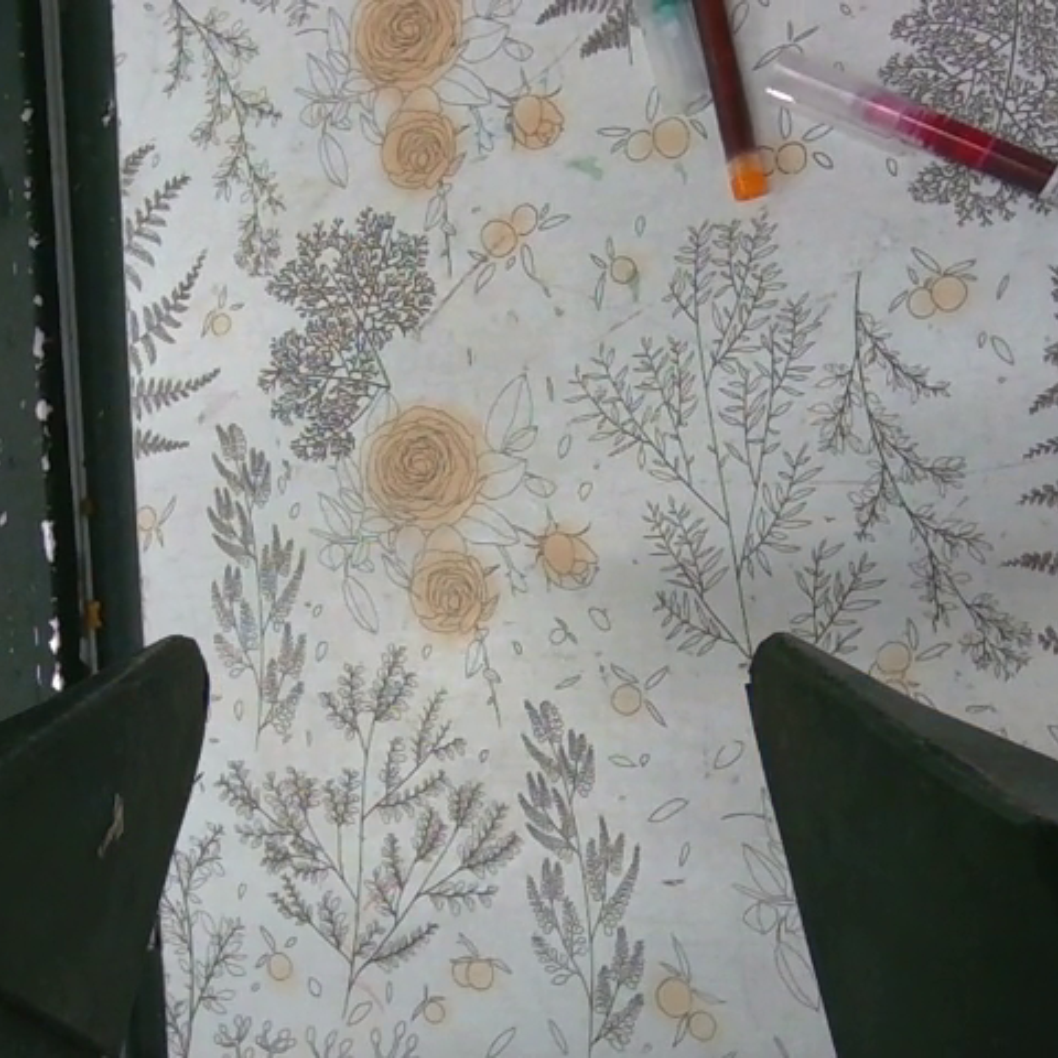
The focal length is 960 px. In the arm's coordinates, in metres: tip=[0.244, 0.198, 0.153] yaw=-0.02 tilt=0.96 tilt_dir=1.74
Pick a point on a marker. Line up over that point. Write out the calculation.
Marker: at (812, 87)
Going straight down, the gripper lands at: (609, 629)
Error right in the picture ~ 0.064 m
Error up in the picture ~ 0.158 m
Picture right, in the arm's axes = (cos(yaw), sin(yaw)) = (cos(-0.02), sin(-0.02)) = (1.000, -0.020)
Picture up, in the arm's axes = (-sin(yaw), cos(yaw)) = (0.020, 1.000)
Move = error right * picture right + error up * picture up = 0.064 * (1.000, -0.020) + 0.158 * (0.020, 1.000) = (0.067, 0.157) m
Target = tip + move = (0.244, 0.198) + (0.067, 0.157) = (0.311, 0.355) m
Distance to move = sqrt(0.067**2 + 0.157**2) = 0.171 m
Lined up before moving (within 0.02 m)? 0.171 >= 0.02, so no
